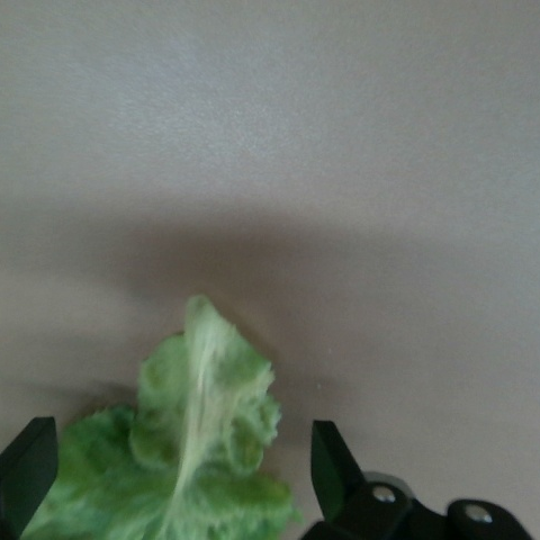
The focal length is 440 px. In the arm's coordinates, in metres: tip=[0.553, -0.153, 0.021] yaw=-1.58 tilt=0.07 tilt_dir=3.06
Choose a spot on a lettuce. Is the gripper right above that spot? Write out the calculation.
Lettuce: pixel (164, 469)
Going straight down, the gripper lands at: (188, 421)
Offset right in the picture ≈ -0.012 m
Offset up in the picture ≈ -0.028 m
Picture right, in the arm's axes = (cos(yaw), sin(yaw)) = (cos(-1.58), sin(-1.58)) = (-0.009, -1.000)
Picture up, in the arm's axes = (-sin(yaw), cos(yaw)) = (1.000, -0.009)
Move = offset right · picture right + offset up · picture up = -0.012 · (-0.009, -1.000) + (-0.028) · (1.000, -0.009) = (-0.028, 0.012) m
New position = tip + move = (0.553, -0.153) + (-0.028, 0.012) = (0.525, -0.141) m
Distance to move = √((-0.028)² + 0.012²) = 0.030 m
Lined up (within 0.02 m)? 0.030 ≥ 0.02, so no
